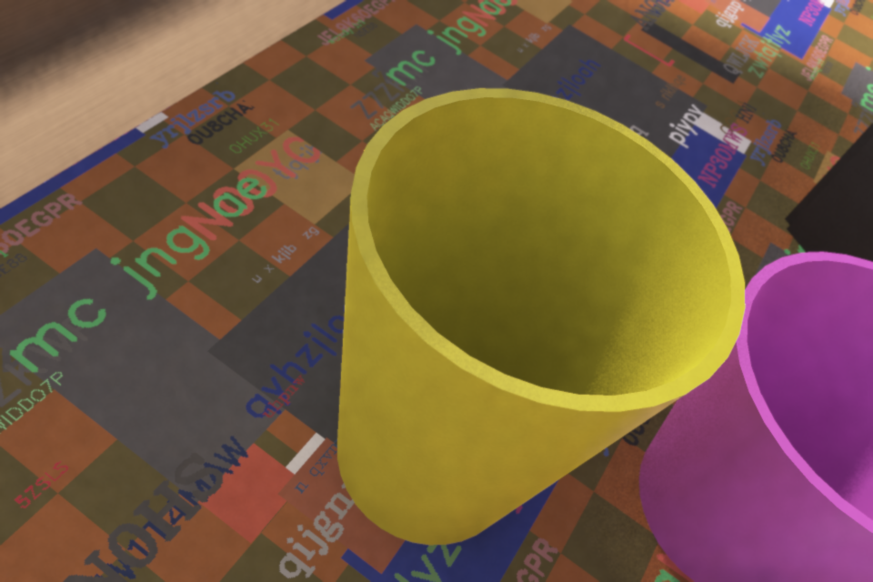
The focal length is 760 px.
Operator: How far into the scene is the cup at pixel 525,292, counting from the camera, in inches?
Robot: 8.3
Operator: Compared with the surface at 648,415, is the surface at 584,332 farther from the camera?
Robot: yes
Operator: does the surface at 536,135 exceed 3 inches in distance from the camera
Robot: yes
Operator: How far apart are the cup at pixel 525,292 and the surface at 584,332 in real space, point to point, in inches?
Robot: 0.8
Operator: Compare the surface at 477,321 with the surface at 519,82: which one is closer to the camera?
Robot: surface at 477,321
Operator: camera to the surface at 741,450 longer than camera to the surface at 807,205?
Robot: no
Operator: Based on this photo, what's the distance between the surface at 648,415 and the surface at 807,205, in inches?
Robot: 9.2
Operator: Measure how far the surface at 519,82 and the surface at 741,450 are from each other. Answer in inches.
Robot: 8.9
